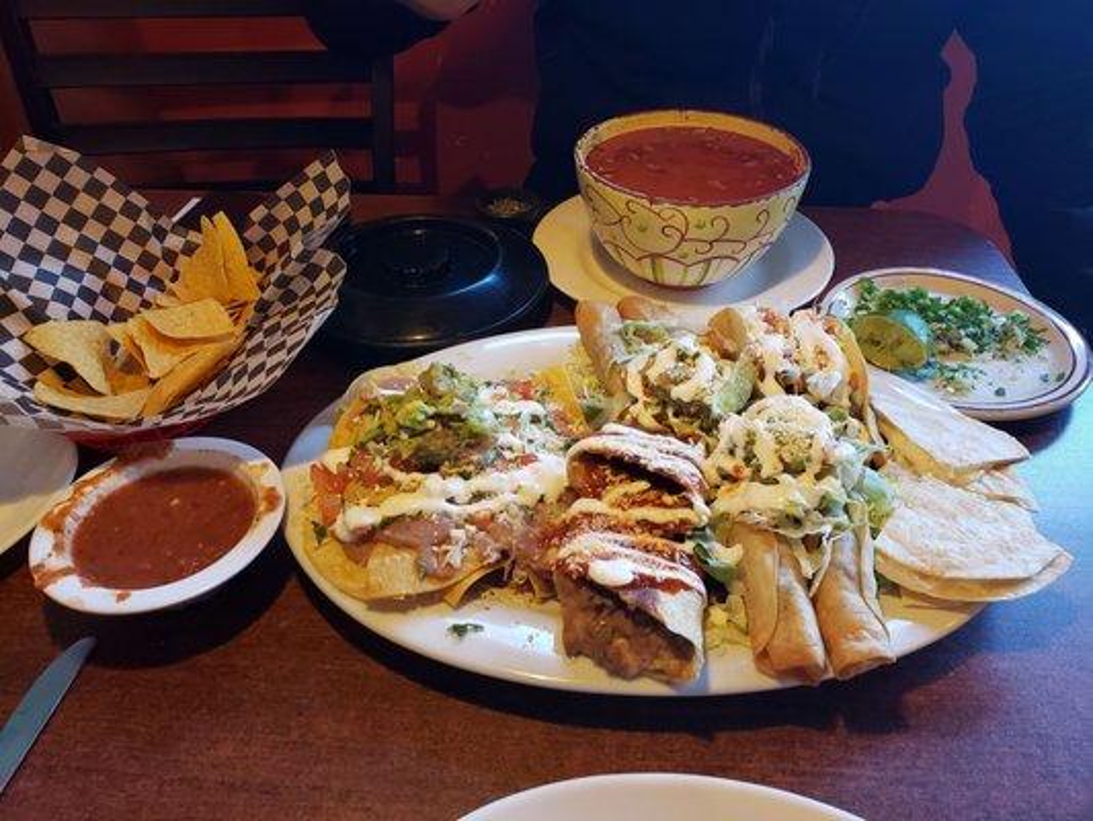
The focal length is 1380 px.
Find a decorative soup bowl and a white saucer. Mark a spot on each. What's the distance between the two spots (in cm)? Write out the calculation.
Decorative soup bowl: pixel (687, 191), depth: about 86.8 cm
White saucer: pixel (751, 284), depth: about 91.0 cm
Gap across the image: about 7.1 cm
Depth gap = 91.0 - 86.8 = 4.2 cm
Straight-line distance = sqrt(gap across the image^2 + depth gap^2) = sqrt(7.1^2 + 4.2^2) = 8.2 cm
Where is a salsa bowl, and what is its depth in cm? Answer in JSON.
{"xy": [138, 530], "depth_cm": 67.3}
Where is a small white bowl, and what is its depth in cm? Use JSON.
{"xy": [179, 590], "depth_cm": 63.6}
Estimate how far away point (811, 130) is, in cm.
111.6
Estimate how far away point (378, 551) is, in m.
0.663
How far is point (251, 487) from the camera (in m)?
0.691
